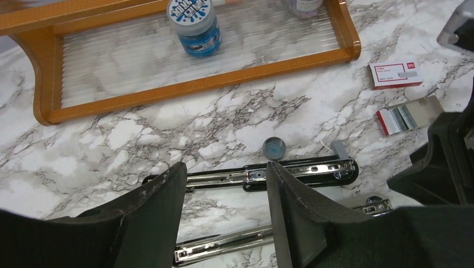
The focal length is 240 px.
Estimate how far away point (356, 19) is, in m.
0.40
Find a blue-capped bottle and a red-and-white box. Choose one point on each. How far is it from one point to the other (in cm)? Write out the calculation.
Blue-capped bottle: at (192, 13), depth ≈ 32.3 cm
Red-and-white box: at (396, 75), depth ≈ 35.4 cm
Difference across the image ≈ 30.4 cm
Depth difference = 35.4 - 32.3 = 3.1 cm
Total distance = sqrt(difference across the image^2 + depth difference^2) = sqrt(30.4^2 + 3.1^2) = 30.6 cm
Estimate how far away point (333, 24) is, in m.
0.39
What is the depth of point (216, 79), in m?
0.36
